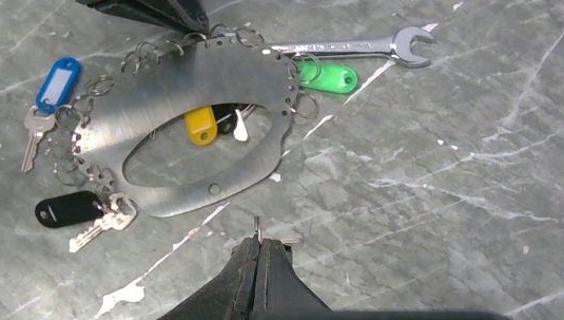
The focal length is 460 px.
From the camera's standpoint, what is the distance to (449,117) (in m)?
0.339

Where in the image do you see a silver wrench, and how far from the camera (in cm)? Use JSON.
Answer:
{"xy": [348, 48], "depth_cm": 35.8}

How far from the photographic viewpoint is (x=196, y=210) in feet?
1.053

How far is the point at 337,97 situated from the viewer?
34.7 centimetres

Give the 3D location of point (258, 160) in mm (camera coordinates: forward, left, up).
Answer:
(331, 17, 0)

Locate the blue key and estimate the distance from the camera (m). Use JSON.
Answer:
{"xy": [54, 86], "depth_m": 0.350}

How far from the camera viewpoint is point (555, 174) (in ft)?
1.060

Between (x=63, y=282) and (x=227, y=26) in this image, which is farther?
(x=227, y=26)

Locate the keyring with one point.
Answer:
(163, 83)

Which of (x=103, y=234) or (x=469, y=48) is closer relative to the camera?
(x=103, y=234)

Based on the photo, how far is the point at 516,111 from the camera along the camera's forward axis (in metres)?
0.340

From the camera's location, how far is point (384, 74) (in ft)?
1.155

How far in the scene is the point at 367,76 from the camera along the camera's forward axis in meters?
0.352

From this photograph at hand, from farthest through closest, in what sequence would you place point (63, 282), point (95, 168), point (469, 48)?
point (469, 48)
point (95, 168)
point (63, 282)

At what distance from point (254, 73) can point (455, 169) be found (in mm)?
165

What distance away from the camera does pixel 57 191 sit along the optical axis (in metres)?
0.329

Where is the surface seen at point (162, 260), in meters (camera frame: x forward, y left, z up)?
(0.310, 0.082, -0.069)

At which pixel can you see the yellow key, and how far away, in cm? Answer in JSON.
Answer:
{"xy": [199, 125], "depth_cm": 33.4}

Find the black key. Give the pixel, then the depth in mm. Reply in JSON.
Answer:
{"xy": [66, 210], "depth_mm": 316}

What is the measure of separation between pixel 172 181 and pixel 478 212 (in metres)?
0.217

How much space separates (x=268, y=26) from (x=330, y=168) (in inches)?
4.95

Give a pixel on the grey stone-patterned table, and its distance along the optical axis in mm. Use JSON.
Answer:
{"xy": [510, 204], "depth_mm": 317}

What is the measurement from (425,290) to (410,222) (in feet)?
0.154
